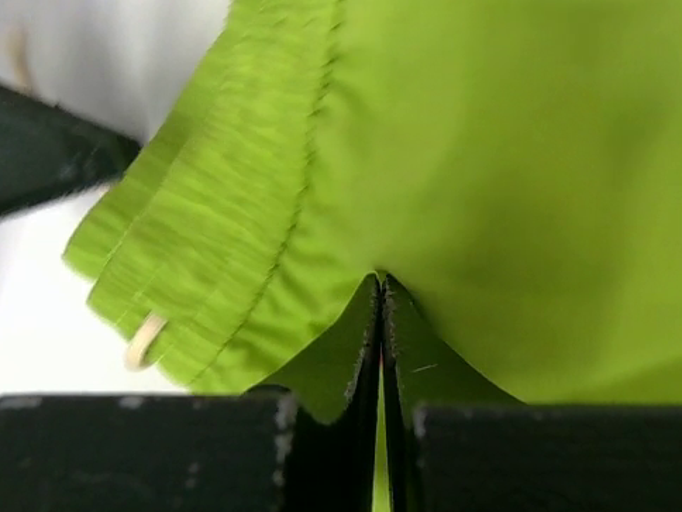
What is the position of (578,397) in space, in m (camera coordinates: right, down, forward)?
(0.067, 0.039, 0.147)

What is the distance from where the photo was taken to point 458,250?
0.539ft

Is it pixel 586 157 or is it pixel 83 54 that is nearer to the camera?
pixel 586 157

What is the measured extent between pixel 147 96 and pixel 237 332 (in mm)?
139

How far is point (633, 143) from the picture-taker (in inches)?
5.58

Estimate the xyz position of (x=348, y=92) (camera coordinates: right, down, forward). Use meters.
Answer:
(0.003, -0.055, 0.183)

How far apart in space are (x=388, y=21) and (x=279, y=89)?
45 millimetres

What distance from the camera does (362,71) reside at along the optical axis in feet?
0.59

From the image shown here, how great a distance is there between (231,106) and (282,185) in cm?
3.5

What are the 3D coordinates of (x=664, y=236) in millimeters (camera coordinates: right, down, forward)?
(87, -5, 139)

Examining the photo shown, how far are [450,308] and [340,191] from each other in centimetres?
5.6

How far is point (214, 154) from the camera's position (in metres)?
0.20

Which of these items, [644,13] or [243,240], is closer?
[644,13]

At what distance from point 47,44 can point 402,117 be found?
24.3 centimetres

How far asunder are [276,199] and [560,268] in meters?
0.10

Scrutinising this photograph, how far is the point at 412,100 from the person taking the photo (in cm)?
17.0

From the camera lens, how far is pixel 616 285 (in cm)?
14.5

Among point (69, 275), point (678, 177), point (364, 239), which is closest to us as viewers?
point (678, 177)

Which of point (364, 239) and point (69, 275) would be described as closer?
point (364, 239)

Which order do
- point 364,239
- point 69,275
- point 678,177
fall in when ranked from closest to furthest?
point 678,177 < point 364,239 < point 69,275

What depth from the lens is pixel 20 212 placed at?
0.571ft

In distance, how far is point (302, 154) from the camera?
19.4 cm

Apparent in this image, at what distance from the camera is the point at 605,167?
0.15m
